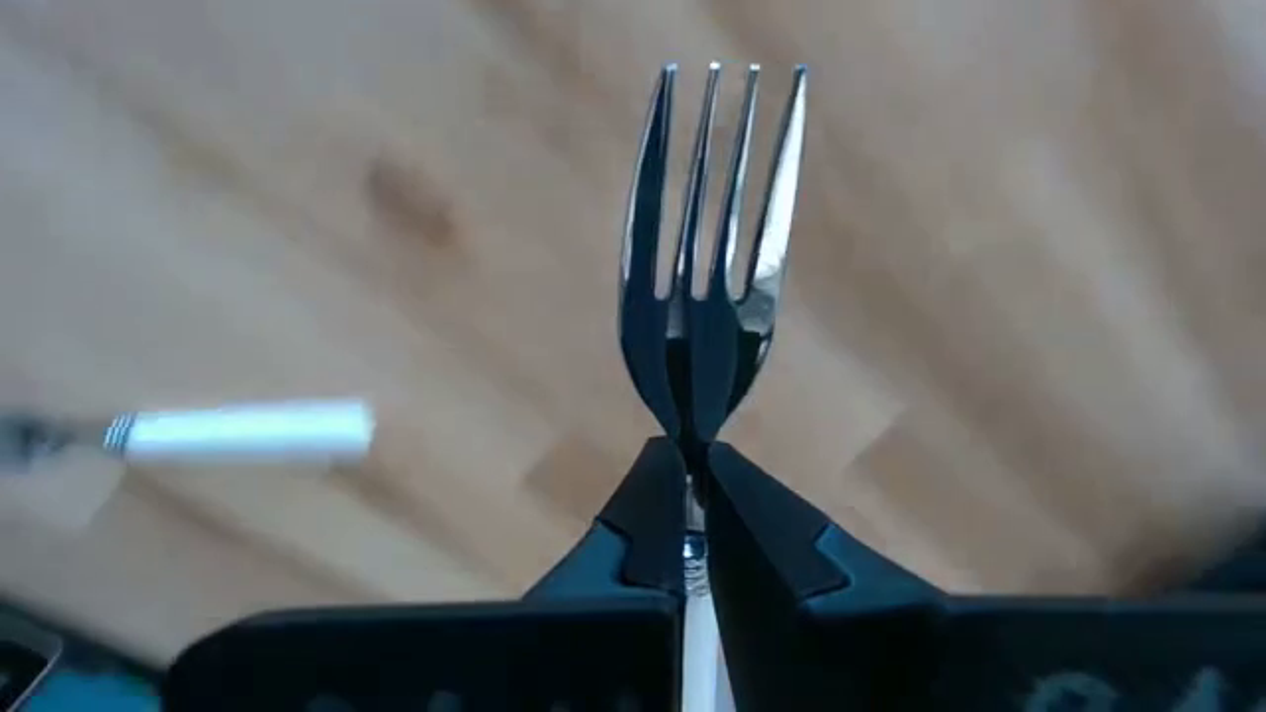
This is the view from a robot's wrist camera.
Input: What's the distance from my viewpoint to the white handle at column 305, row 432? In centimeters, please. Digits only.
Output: 24.6
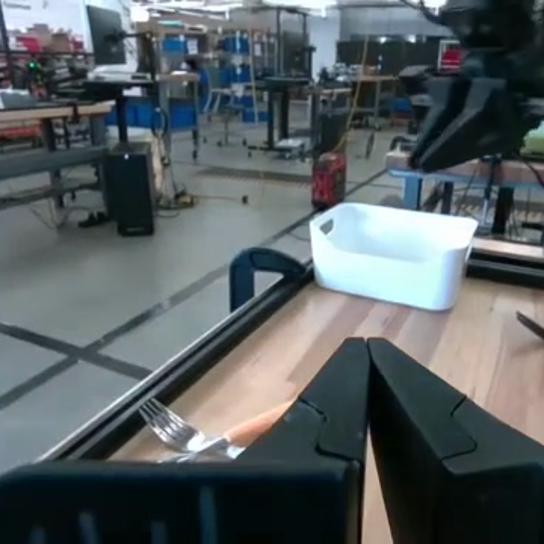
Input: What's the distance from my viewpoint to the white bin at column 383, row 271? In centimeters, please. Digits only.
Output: 58.1
